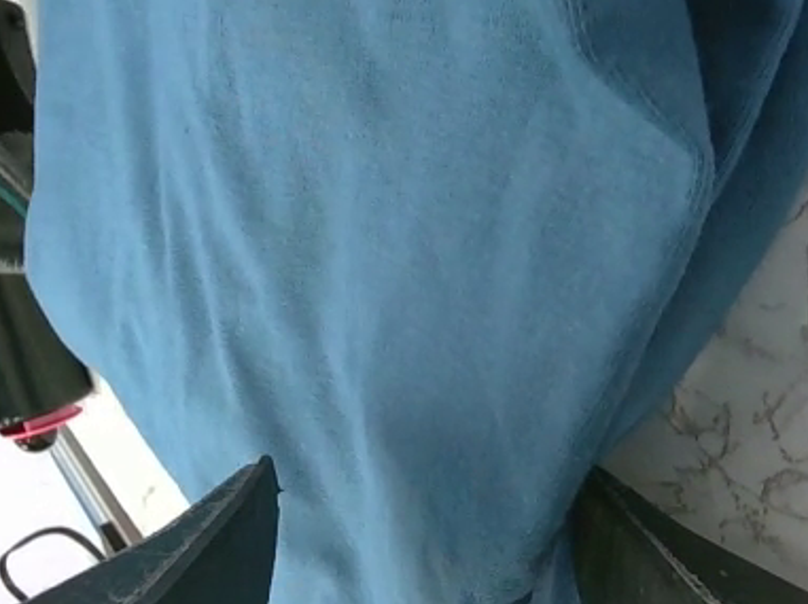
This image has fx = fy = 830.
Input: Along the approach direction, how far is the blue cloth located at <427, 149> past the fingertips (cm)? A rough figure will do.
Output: ~2 cm
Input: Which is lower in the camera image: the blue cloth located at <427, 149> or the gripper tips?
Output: the gripper tips
